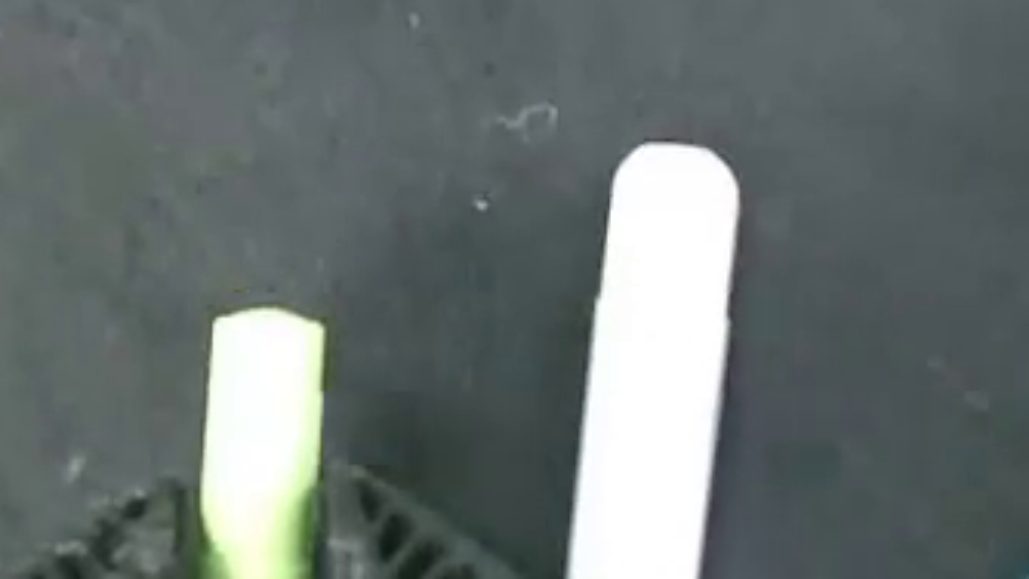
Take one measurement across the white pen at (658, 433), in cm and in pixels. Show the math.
Real size: about 1.4 cm
Edges: (580, 424), (714, 440)
Apparent size = sqrt((714 - 580)^2 + (440 - 424)^2) = 135 px
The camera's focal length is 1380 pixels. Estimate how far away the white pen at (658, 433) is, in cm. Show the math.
Depth = focal length * real size / apparent size = 1380 * 1.4 / 135 = 14.3 cm
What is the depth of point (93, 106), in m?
0.138
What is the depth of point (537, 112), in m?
0.139
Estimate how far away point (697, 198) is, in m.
0.136
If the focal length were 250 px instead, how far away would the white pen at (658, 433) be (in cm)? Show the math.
Depth = focal length * real size / apparent size = 250 * 1.4 / 135 = 2.6 cm
